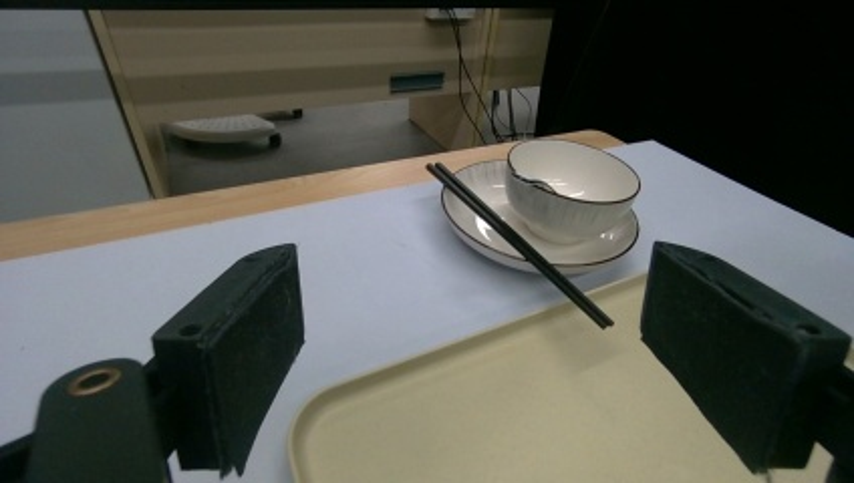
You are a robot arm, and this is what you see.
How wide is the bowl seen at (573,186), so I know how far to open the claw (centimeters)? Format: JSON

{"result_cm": 11.0}

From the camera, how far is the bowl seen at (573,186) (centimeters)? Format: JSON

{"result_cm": 41.8}

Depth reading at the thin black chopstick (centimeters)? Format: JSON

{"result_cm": 42.2}

